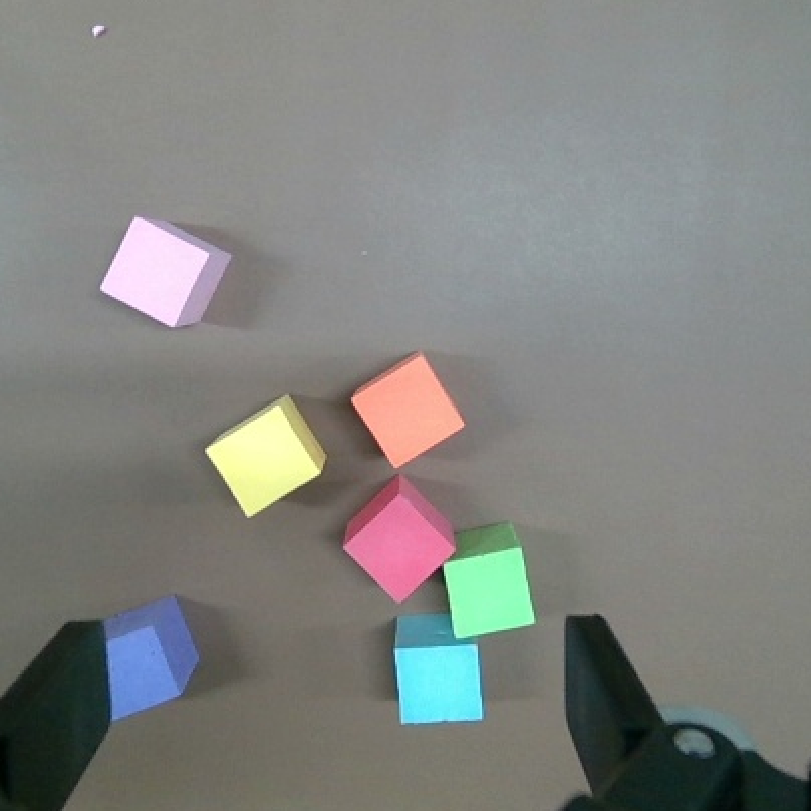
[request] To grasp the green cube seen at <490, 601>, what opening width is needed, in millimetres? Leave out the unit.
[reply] 56
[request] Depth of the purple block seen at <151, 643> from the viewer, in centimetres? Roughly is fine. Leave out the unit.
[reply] 58
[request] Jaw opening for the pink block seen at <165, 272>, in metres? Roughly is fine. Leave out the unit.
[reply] 0.07
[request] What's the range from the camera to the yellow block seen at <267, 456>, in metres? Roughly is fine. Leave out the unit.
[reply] 0.56
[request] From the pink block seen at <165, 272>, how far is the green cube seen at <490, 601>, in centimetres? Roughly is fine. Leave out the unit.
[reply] 33
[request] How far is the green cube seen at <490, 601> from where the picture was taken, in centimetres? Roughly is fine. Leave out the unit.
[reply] 57
